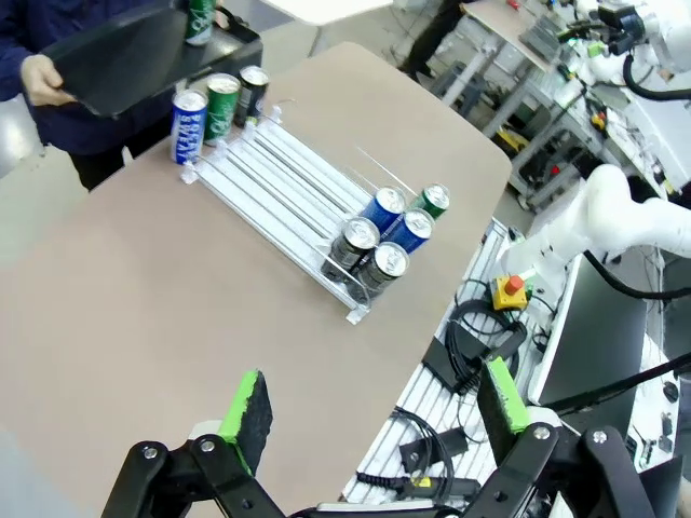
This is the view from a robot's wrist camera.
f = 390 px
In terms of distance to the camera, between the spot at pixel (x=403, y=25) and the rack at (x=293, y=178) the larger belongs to the spot at pixel (x=403, y=25).
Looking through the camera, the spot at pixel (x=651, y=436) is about 0.862 m away.
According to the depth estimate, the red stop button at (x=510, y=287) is 0.863 m from the camera.
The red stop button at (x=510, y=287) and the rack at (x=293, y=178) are 0.552 m apart.
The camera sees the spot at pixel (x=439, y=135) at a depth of 0.932 m.
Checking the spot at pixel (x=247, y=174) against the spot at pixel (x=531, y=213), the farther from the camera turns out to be the spot at pixel (x=531, y=213).
